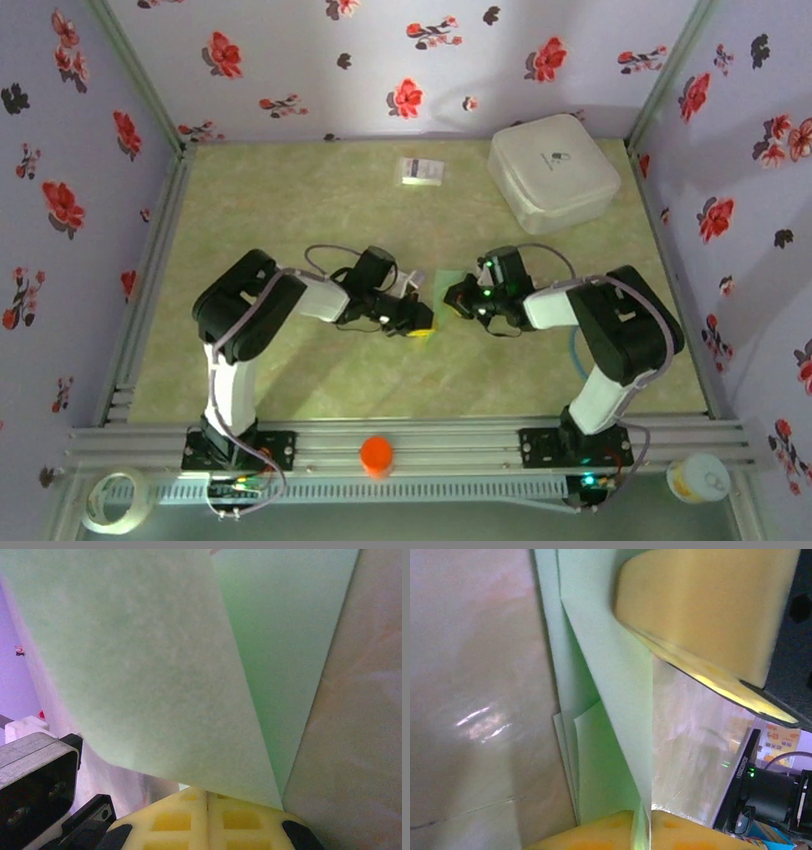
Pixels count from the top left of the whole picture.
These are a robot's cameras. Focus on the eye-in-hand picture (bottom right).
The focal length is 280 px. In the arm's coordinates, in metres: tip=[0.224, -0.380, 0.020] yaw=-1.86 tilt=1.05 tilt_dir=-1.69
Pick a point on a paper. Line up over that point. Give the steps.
Paper: at (613, 684)
Spot straight below the gripper: (640, 806)
Error right in the picture ≈ -0.010 m
Error up in the picture ≈ 0.045 m
Picture right, in the arm's axes = (cos(yaw), sin(yaw)) = (cos(-1.86), sin(-1.86)) = (-0.285, -0.958)
Picture up, in the arm's axes = (-sin(yaw), cos(yaw)) = (0.958, -0.285)
Move = error right · picture right + error up · picture up = -0.010 · (-0.285, -0.958) + 0.045 · (0.958, -0.285) = (0.046, -0.003) m
Target = tip + move = (0.224, -0.380) + (0.046, -0.003) = (0.270, -0.383) m
Distance to move = √(0.046² + (-0.003)²) = 0.046 m
Already lined up (within 0.02 m)? 0.046 ≥ 0.02, so no
